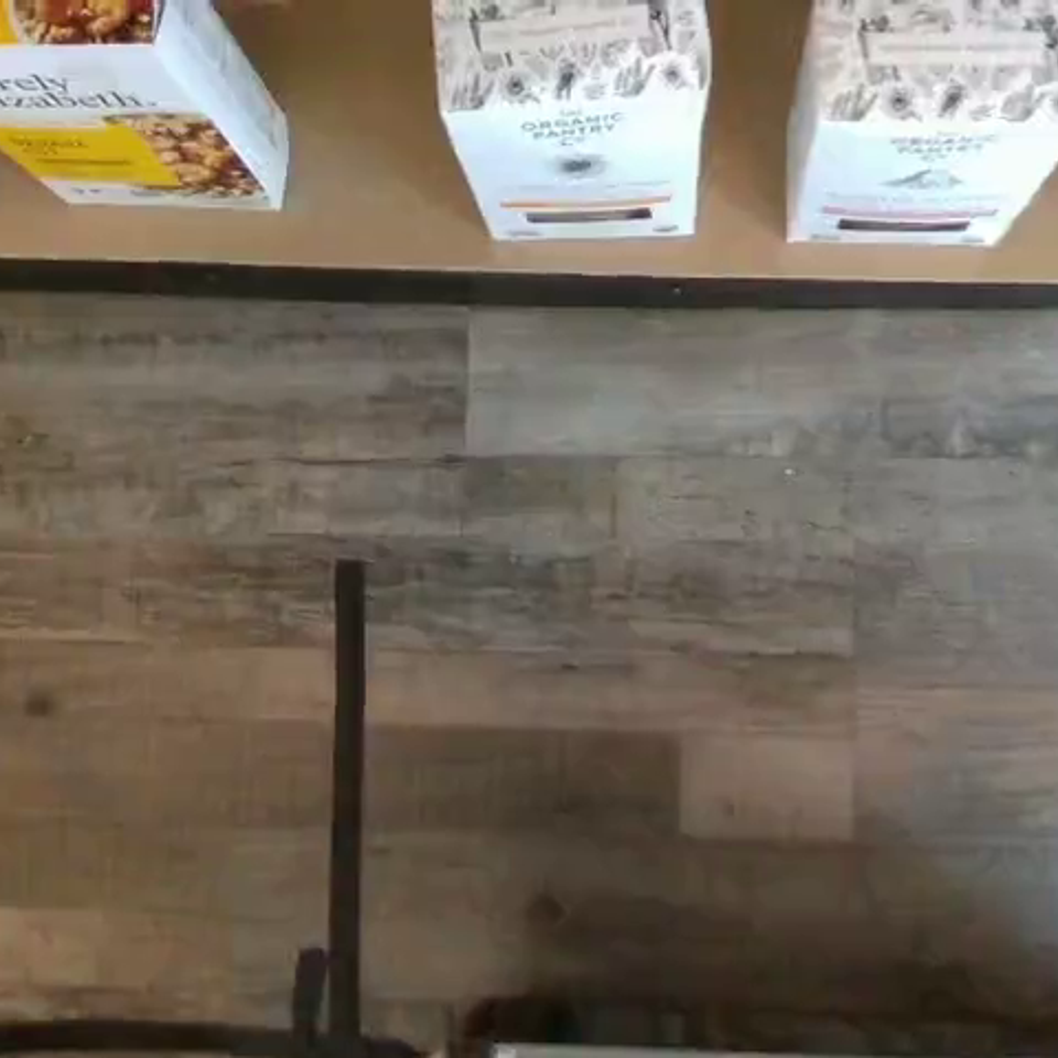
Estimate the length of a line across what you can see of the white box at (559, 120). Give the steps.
Real size ≈ 12.1 cm
Edges: (444, 120), (704, 120)
Apparent size = 704 - 444 = 260 px
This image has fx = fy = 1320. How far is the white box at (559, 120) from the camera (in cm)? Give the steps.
Distance = focal length × real size / apparent size = 1320 × 12.1 / 260 = 61.4 cm
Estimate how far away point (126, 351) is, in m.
0.87
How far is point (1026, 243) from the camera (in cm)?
77.0
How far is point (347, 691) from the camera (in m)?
0.83
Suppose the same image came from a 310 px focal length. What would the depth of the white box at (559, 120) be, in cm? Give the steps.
Distance = focal length × real size / apparent size = 310 × 12.1 / 260 = 14.4 cm
